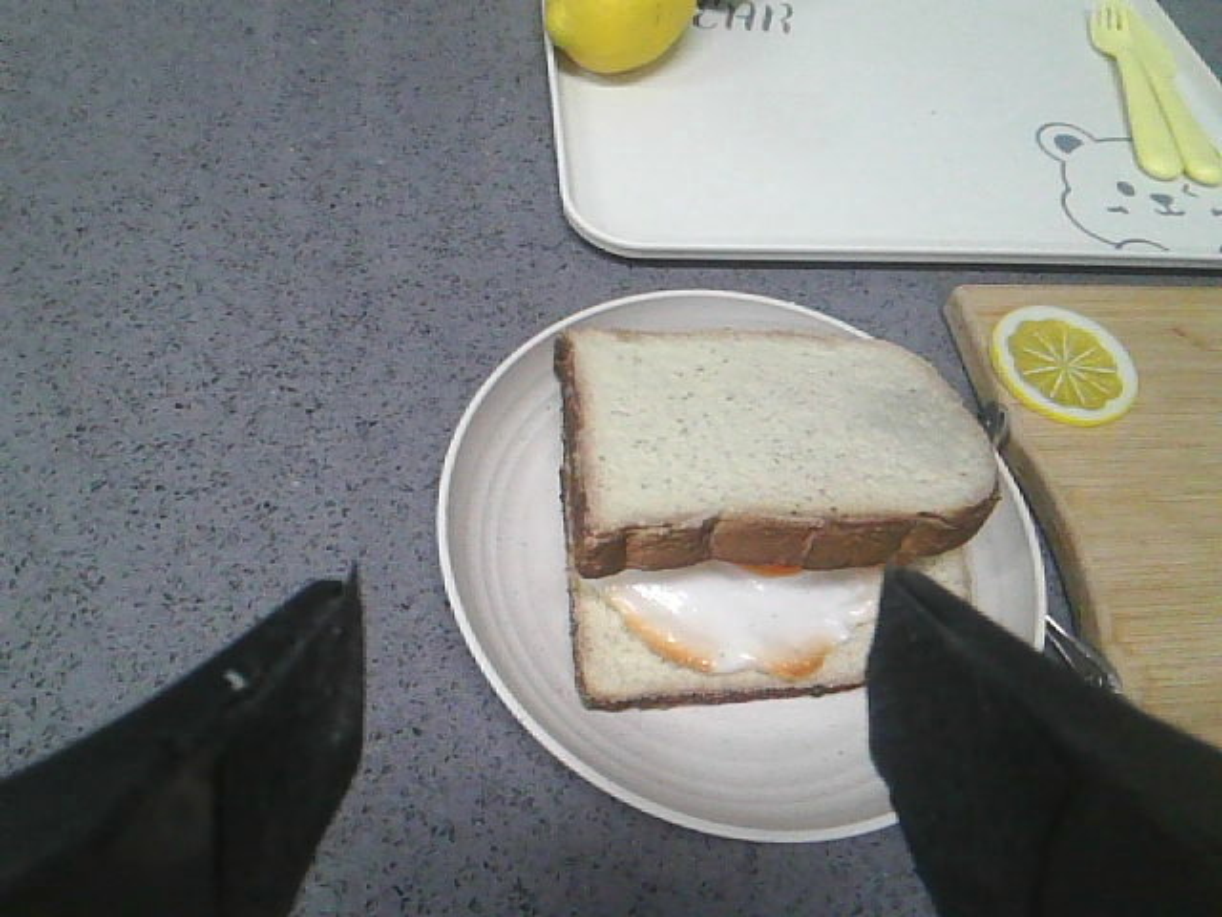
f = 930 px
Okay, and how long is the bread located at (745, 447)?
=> About 14.3 cm
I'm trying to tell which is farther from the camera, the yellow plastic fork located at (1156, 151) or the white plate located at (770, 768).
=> The yellow plastic fork
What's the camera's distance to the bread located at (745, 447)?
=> About 29.9 cm
